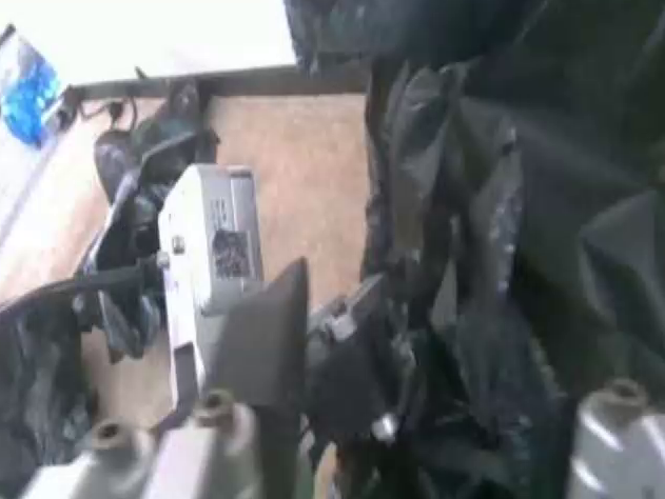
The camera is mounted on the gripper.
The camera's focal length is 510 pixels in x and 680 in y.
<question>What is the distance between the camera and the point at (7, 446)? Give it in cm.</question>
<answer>Looking through the camera, the point at (7, 446) is about 83.4 cm away.</answer>
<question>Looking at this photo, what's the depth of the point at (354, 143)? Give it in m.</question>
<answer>The point at (354, 143) lies at roughly 0.804 m from the camera.</answer>
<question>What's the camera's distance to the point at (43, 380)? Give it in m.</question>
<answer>Relative to the camera, the point at (43, 380) sits at a depth of 0.872 m.</answer>
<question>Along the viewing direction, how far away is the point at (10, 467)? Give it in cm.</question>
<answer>The point at (10, 467) has a depth from the camera of 82.9 cm.</answer>
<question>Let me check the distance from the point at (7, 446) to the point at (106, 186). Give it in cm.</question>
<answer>The Euclidean distance from the point at (7, 446) to the point at (106, 186) measures 46.4 cm.</answer>
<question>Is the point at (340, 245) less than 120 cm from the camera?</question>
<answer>yes</answer>
